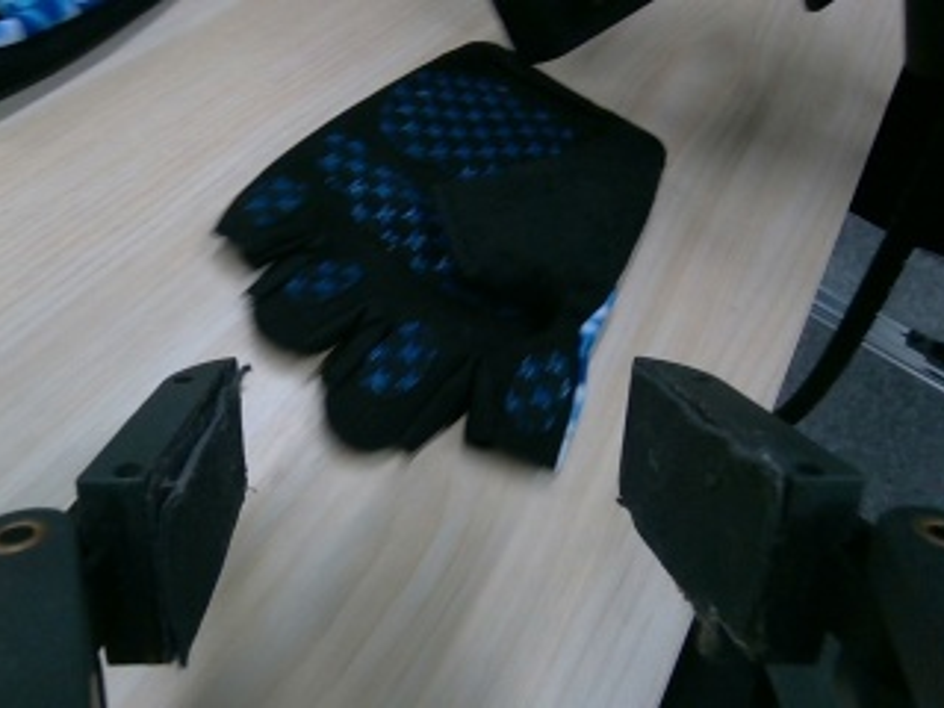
Q: Locate a black glove with one point. It may not be in the frame, in which case answer "not visible".
A: (452, 240)
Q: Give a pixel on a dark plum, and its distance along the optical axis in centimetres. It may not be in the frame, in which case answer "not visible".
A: not visible
